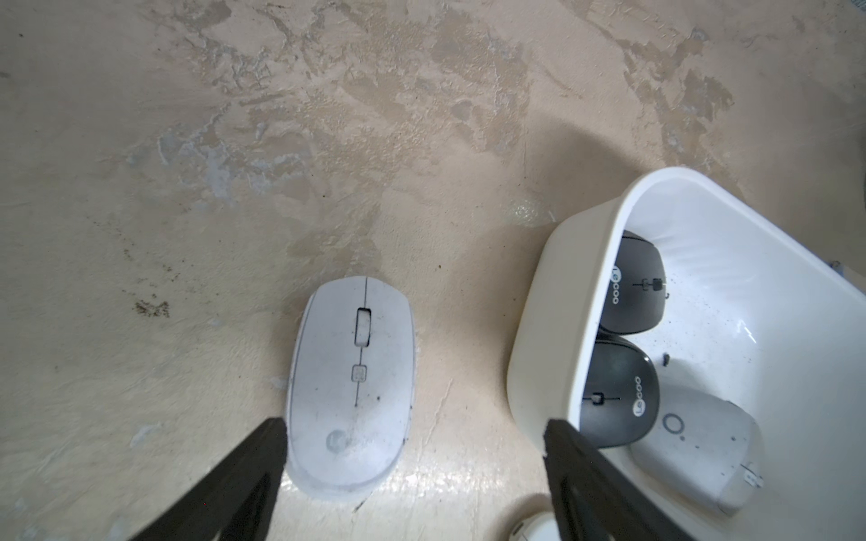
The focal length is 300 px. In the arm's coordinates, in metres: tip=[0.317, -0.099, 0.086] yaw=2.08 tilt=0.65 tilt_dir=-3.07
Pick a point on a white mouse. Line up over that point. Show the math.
White mouse: at (353, 367)
Going straight down, the gripper lands at: (391, 394)
Error right in the image ~ -0.016 m
Error up in the image ~ 0.011 m
Image right, in the arm's axes = (cos(yaw), sin(yaw)) = (cos(2.08), sin(2.08)) = (-0.487, 0.873)
Image up, in the arm's axes = (-sin(yaw), cos(yaw)) = (-0.873, -0.487)
Move = error right * image right + error up * image up = -0.016 * (-0.487, 0.873) + 0.011 * (-0.873, -0.487) = (-0.002, -0.019) m
New position = tip + move = (0.317, -0.099) + (-0.002, -0.019) = (0.315, -0.118) m
Distance to move = sqrt((-0.002)**2 + (-0.019)**2) = 0.019 m
Lined up to begin with (within 0.02 m)? 0.019 < 0.02, so yes
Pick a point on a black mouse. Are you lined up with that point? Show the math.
Black mouse: at (620, 389)
Going straight down, the gripper lands at: (391, 394)
Error right in the image ~ 0.128 m
Error up in the image ~ -0.007 m
Image right, in the arm's axes = (cos(yaw), sin(yaw)) = (cos(2.08), sin(2.08)) = (-0.487, 0.873)
Image up, in the arm's axes = (-sin(yaw), cos(yaw)) = (-0.873, -0.487)
Move = error right * image right + error up * image up = 0.128 * (-0.487, 0.873) + (-0.007) * (-0.873, -0.487) = (-0.056, 0.115) m
New position = tip + move = (0.317, -0.099) + (-0.056, 0.115) = (0.261, 0.016) m
Distance to move = sqrt((-0.056)**2 + 0.115**2) = 0.128 m
Lined up (within 0.02 m)? 0.128 >= 0.02, so no
